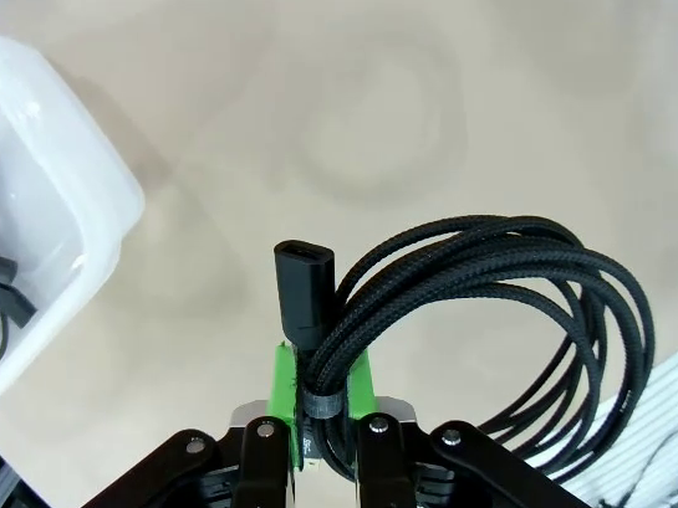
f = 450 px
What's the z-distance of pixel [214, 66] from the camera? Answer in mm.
approximately 280 mm
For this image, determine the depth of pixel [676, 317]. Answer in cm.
approximately 34.9 cm
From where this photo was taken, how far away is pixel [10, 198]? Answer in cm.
approximately 29.3 cm
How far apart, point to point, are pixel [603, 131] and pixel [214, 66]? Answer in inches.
approximately 11.4 in
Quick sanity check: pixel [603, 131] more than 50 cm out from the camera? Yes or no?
no
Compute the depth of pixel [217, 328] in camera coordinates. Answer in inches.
approximately 13.4 in
